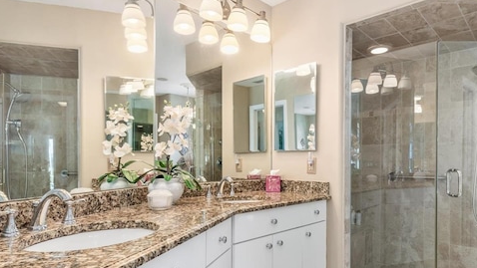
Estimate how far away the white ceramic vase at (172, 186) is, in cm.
175.5
